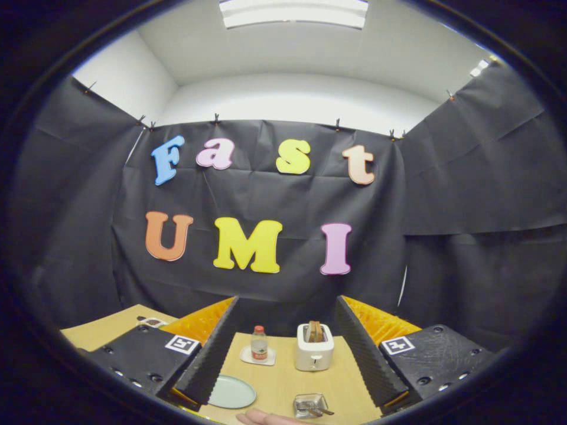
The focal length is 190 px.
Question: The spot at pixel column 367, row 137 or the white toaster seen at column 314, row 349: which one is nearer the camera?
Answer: Looks like the white toaster seen at column 314, row 349.

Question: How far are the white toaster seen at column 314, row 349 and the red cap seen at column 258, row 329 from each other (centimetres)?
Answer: About 19.6 centimetres apart.

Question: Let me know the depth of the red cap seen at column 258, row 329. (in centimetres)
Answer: Looks like 50.1 centimetres.

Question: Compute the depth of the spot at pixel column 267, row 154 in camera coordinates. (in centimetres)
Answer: Its depth is about 111.4 centimetres.

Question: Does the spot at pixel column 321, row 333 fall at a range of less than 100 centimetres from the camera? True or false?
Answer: True.

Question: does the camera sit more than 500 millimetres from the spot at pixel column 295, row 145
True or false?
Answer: True.

